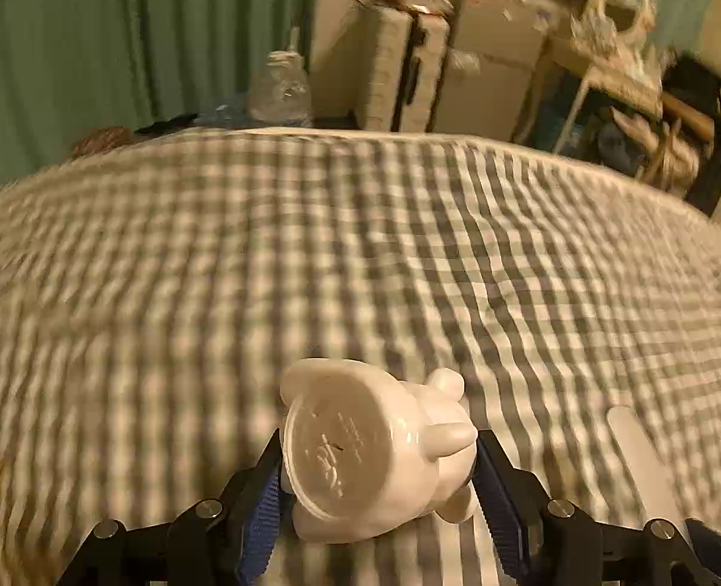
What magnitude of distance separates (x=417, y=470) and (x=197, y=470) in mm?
113

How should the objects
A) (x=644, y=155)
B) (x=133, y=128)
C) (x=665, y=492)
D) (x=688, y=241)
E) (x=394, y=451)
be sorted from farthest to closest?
(x=133, y=128) → (x=644, y=155) → (x=688, y=241) → (x=665, y=492) → (x=394, y=451)

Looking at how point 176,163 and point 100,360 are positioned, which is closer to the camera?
point 100,360

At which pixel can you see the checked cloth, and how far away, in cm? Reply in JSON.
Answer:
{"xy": [338, 245], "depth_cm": 22.5}

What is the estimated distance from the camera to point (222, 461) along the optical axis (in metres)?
0.143

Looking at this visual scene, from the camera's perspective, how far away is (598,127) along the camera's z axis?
1.204 meters

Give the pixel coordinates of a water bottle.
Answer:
(284,88)

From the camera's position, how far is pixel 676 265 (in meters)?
0.263

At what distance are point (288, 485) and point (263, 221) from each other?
172 millimetres

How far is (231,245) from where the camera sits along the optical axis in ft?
0.705

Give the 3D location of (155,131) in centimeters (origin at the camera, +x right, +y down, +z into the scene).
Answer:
(-104.1, -85.2, 154.0)

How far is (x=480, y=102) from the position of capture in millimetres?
1368

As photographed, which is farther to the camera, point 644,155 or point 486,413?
point 644,155

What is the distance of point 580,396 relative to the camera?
177mm

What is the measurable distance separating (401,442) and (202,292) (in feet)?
0.503

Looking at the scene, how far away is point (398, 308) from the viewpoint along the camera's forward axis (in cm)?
20.1

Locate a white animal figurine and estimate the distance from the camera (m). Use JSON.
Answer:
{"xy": [373, 450], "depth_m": 0.079}

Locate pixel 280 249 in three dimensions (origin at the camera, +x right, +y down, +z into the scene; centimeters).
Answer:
(-4.7, -2.6, 21.6)

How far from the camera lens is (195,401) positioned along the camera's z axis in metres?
0.157

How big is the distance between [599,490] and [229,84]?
6.544 ft
